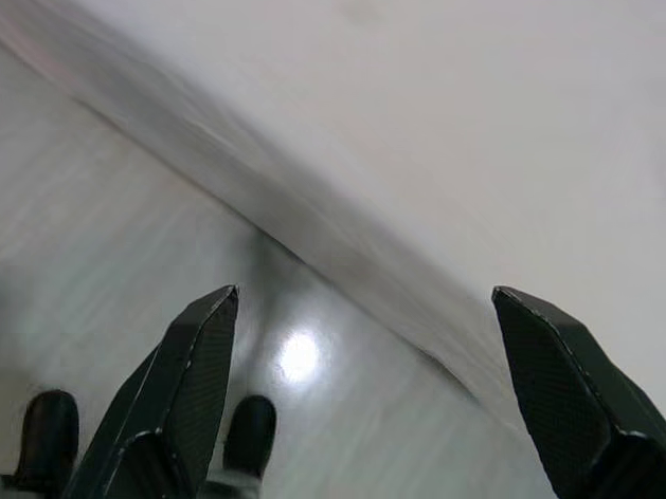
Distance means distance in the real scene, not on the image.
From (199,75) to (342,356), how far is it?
52.4 cm

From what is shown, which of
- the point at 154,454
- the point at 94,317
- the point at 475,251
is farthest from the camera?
the point at 94,317

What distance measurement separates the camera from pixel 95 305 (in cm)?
64.2

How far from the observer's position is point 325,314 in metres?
0.682

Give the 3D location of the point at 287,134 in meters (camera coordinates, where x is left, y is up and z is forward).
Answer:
(0.024, 0.062, 0.228)

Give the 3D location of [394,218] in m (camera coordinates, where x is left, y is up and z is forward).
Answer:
(-0.032, 0.016, 0.219)

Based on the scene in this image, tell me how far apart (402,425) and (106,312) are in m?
0.488

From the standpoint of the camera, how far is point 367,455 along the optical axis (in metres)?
0.656

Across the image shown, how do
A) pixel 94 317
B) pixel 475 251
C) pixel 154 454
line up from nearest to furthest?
pixel 154 454 < pixel 475 251 < pixel 94 317

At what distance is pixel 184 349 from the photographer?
0.079 m

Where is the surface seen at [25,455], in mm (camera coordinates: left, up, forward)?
(402, -270, 559)

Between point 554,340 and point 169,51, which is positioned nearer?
point 554,340

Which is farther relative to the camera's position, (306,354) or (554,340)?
(306,354)

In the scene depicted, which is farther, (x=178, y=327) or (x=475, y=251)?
(x=475, y=251)

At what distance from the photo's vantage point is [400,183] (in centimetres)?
21.8

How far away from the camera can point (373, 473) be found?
0.651 meters

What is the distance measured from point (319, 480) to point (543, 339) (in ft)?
2.108

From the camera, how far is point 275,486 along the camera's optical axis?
2.039 ft

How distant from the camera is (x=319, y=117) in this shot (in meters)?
0.223

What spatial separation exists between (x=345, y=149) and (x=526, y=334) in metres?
0.151

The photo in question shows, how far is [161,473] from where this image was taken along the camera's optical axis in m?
0.070

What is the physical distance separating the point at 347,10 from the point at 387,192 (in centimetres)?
10.6

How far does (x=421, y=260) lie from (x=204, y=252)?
1.686 ft
